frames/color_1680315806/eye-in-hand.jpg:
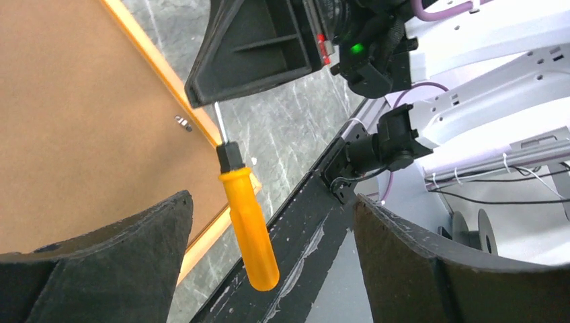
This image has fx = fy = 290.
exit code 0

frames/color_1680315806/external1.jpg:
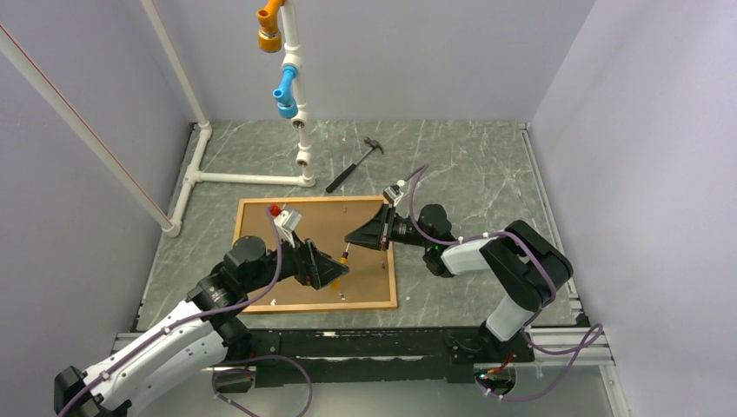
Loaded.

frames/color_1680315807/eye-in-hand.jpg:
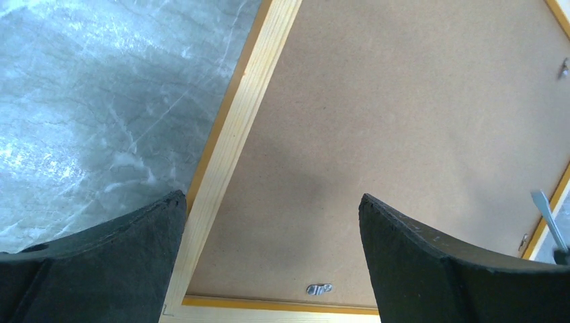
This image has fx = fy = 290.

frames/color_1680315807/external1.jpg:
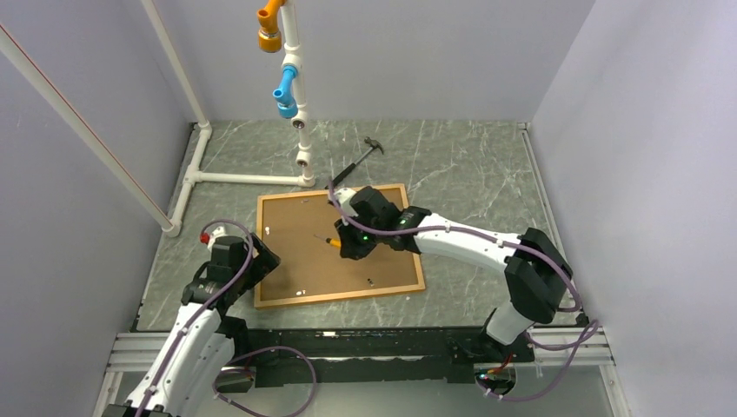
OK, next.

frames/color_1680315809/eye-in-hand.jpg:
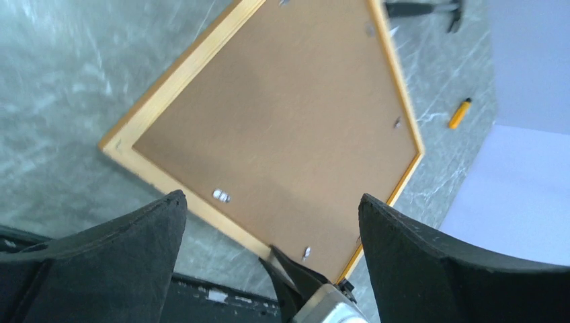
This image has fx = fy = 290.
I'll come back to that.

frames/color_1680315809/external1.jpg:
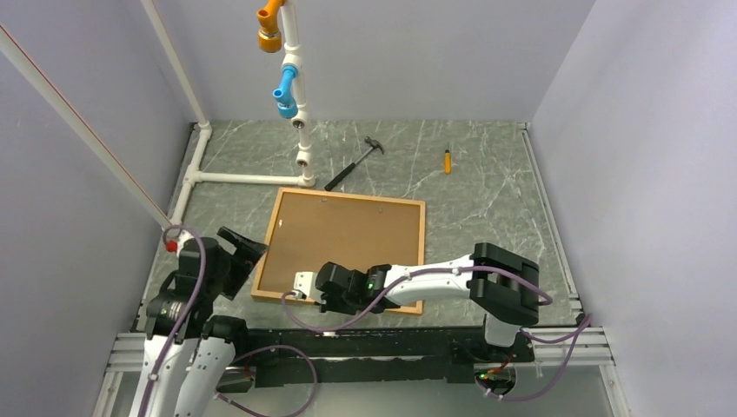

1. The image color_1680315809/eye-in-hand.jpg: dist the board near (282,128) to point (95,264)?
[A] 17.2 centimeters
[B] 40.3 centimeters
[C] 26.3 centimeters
C
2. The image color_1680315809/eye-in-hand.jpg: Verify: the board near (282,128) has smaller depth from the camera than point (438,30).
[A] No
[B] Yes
B
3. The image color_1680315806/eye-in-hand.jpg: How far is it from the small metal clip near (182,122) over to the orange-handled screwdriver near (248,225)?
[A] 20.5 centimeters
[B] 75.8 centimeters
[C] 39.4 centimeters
A
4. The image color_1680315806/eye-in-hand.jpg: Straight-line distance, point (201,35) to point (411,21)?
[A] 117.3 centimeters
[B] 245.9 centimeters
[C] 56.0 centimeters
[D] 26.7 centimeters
D
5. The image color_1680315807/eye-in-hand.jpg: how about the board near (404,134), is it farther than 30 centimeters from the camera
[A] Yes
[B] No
B
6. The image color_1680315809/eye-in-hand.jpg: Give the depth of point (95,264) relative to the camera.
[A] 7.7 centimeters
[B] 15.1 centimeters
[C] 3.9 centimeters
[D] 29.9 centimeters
A
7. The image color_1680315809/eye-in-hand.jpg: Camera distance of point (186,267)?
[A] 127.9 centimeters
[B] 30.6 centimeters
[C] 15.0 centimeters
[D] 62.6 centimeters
B
